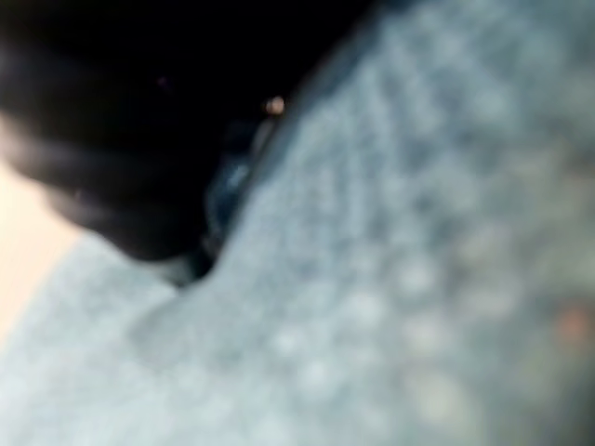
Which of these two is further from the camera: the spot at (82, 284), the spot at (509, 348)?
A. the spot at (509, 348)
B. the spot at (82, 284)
B.
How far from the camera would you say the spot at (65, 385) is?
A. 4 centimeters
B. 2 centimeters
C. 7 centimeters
C.
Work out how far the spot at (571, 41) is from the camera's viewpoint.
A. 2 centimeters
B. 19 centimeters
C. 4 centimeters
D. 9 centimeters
C.
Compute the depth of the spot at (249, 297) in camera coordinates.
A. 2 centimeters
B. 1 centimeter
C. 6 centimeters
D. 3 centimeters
C.
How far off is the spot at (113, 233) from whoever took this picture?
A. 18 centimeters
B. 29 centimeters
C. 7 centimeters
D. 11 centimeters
C.
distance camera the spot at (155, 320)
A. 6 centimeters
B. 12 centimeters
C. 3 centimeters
A.
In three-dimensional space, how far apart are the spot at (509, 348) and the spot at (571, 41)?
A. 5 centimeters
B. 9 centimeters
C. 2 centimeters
A.
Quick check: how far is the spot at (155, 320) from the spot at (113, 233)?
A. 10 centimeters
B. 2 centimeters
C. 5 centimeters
B.
